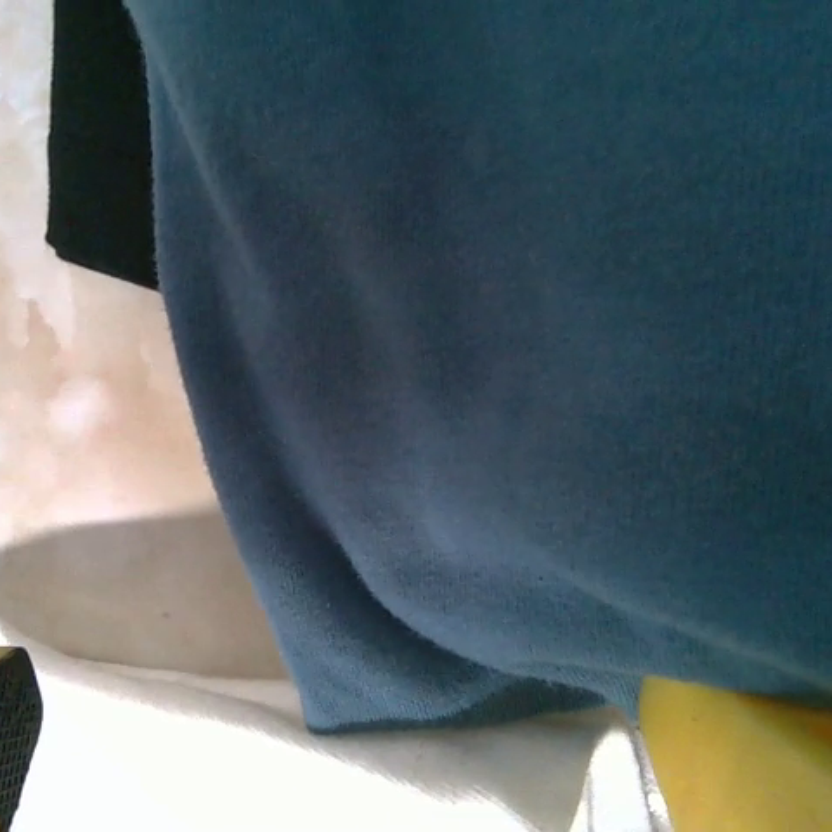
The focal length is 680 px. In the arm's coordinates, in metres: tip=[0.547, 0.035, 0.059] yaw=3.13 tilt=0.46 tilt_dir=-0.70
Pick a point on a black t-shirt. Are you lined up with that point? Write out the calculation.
Black t-shirt: pixel (101, 156)
Where the gripper would land: (345, 672)
Gap right in the picture ≈ -0.059 m
Gap up in the picture ≈ 0.078 m
Picture right, in the arm's axes = (cos(yaw), sin(yaw)) = (cos(3.13), sin(3.13)) = (-1.000, 0.012)
Picture up, in the arm's axes = (-sin(yaw), cos(yaw)) = (-0.012, -1.000)
Move = gap right × picture right + gap up × picture up = -0.059 × (-1.000, 0.012) + 0.078 × (-0.012, -1.000) = (0.058, -0.079) m
New position = tip + move = (0.547, 0.035) + (0.058, -0.079) = (0.605, -0.044) m
Distance to move = √(0.058² + (-0.079)²) = 0.098 m
Lined up (within 0.02 m)? 0.098 ≥ 0.02, so no
